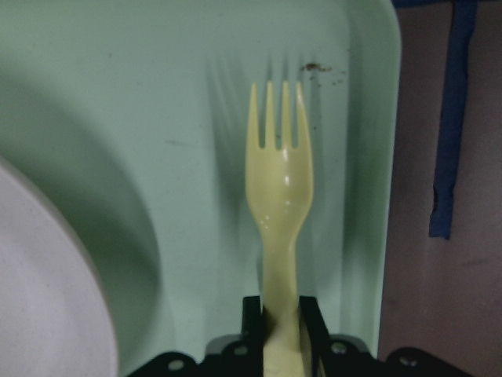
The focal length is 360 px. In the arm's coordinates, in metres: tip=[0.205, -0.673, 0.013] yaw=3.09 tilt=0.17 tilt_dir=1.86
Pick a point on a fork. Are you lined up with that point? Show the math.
Fork: pixel (279, 176)
Going straight down, the gripper lands at: (280, 322)
Error right in the picture ~ 0.000 m
Error up in the picture ~ 0.066 m
Picture right, in the arm's axes = (cos(yaw), sin(yaw)) = (cos(3.09), sin(3.09)) = (-0.999, 0.052)
Picture up, in the arm's axes = (-sin(yaw), cos(yaw)) = (-0.052, -0.999)
Move = error right * picture right + error up * picture up = 0.000 * (-0.999, 0.052) + 0.066 * (-0.052, -0.999) = (-0.003, -0.066) m
Goal = tip + move = (0.205, -0.673) + (-0.003, -0.066) = (0.202, -0.739) m
Distance to move = sqrt((-0.003)**2 + (-0.066)**2) = 0.066 m
Lined up (within 0.02 m)? 0.066 >= 0.02, so no
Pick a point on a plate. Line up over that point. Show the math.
Plate: pixel (56, 329)
Going straight down, the gripper lands at: (280, 322)
Error right in the picture ~ -0.102 m
Error up in the picture ~ -0.005 m
Picture right, in the arm's axes = (cos(yaw), sin(yaw)) = (cos(3.09), sin(3.09)) = (-0.999, 0.052)
Picture up, in the arm's axes = (-sin(yaw), cos(yaw)) = (-0.052, -0.999)
Move = error right * picture right + error up * picture up = -0.102 * (-0.999, 0.052) + (-0.005) * (-0.052, -0.999) = (0.102, 0.000) m
Goal = tip + move = (0.205, -0.673) + (0.102, 0.000) = (0.307, -0.673) m
Distance to move = sqrt(0.102**2 + 0.000**2) = 0.102 m
Lined up before moving (within 0.02 m)? 0.102 >= 0.02, so no
